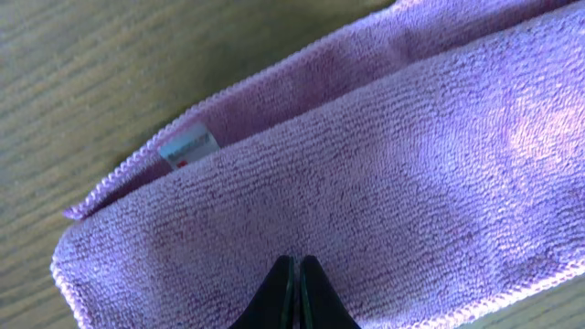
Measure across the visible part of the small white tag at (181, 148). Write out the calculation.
Physical size ≈ 1.9 cm
Edges: (164, 157), (211, 134)
Apparent size = √((211 - 164)² + (157 - 134)²) = 52 px
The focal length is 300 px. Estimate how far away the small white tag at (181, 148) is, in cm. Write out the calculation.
Depth = focal length × physical size / apparent size = 300 × 1.9 / 52 = 11.0 cm
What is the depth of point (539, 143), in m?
0.095
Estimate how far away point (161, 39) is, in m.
0.117
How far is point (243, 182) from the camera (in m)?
0.096
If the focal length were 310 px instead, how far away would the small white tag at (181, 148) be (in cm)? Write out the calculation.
Depth = focal length × physical size / apparent size = 310 × 1.9 / 52 = 11.3 cm
